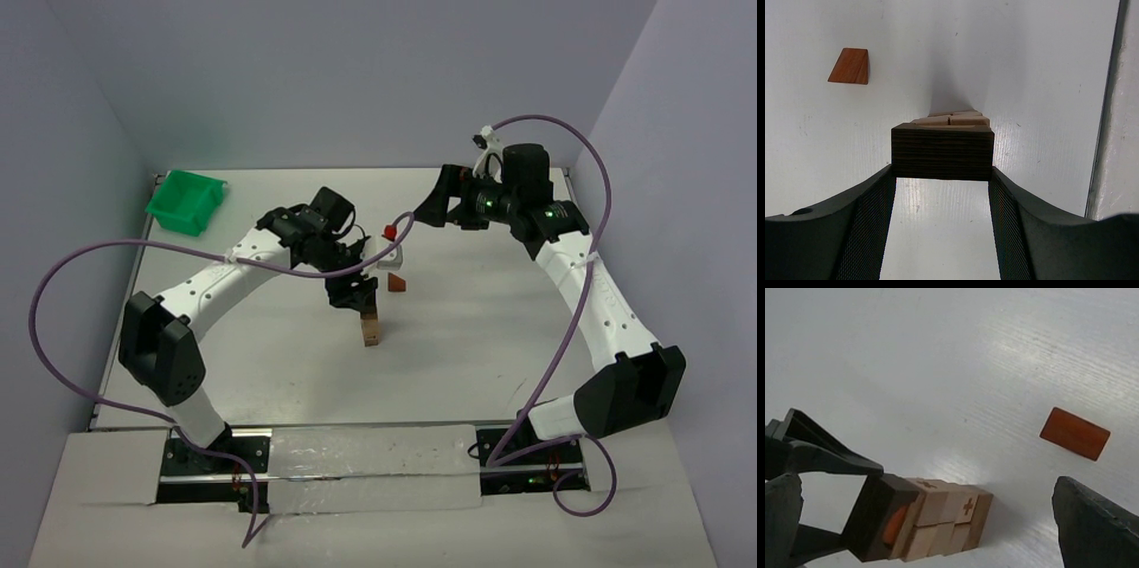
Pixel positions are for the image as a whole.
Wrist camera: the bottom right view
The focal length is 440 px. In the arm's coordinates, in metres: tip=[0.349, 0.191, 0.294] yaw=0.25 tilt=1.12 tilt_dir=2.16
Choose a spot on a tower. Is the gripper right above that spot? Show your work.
Tower: at (944, 518)
Going straight down, the gripper lands at: (1125, 488)
Gap right in the picture: about -0.131 m
Gap up in the picture: about -0.025 m
Picture right, in the arm's axes = (cos(yaw), sin(yaw)) = (cos(0.25), sin(0.25)) = (0.969, 0.247)
Picture up, in the arm's axes = (-sin(yaw), cos(yaw)) = (-0.247, 0.969)
Move = gap right * picture right + gap up * picture up = -0.131 * (0.969, 0.247) + (-0.025) * (-0.247, 0.969) = (-0.121, -0.057) m
Goal = tip + move = (0.349, 0.191) + (-0.121, -0.057) = (0.228, 0.134) m
Distance to move = sqrt((-0.121)^2 + (-0.057)^2) = 0.134 m
Lined up (within 0.02 m)? 0.134 >= 0.02, so no
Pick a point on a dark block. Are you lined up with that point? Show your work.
Dark block: at (877, 518)
Going straight down, the gripper lands at: (1125, 488)
Gap right in the picture: about -0.136 m
Gap up in the picture: about -0.022 m
Picture right, in the arm's axes = (cos(yaw), sin(yaw)) = (cos(0.25), sin(0.25)) = (0.969, 0.247)
Picture up, in the arm's axes = (-sin(yaw), cos(yaw)) = (-0.247, 0.969)
Move = gap right * picture right + gap up * picture up = -0.136 * (0.969, 0.247) + (-0.022) * (-0.247, 0.969) = (-0.126, -0.055) m
Goal = tip + move = (0.349, 0.191) + (-0.126, -0.055) = (0.223, 0.136) m
Distance to move = sqrt((-0.126)^2 + (-0.055)^2) = 0.137 m
Lined up (within 0.02 m)? 0.137 >= 0.02, so no
